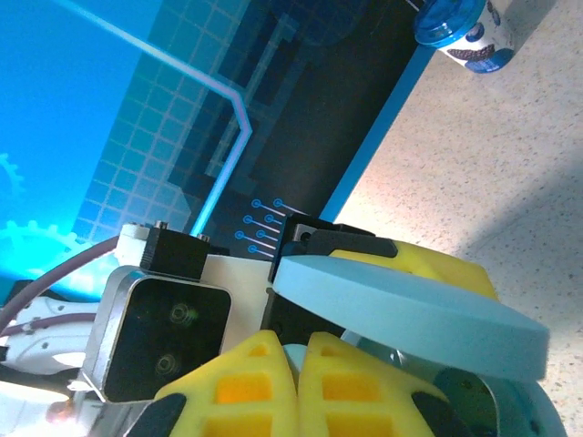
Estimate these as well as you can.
Operator: Let me know the depth of the point at (480, 70). (Unit: metres)
Robot: Roughly 0.476 m
Operator: Measure the straight-line distance from the point at (264, 92) to the point at (94, 169). (Unit: metres)
Robot: Roughly 0.312 m
Operator: does the point at (264, 92) sit further than 1 m away from the lens
Reply YES or NO.
Robot: NO
Operator: Camera distance of the point at (265, 151) (metres)?
Robot: Roughly 0.657 m
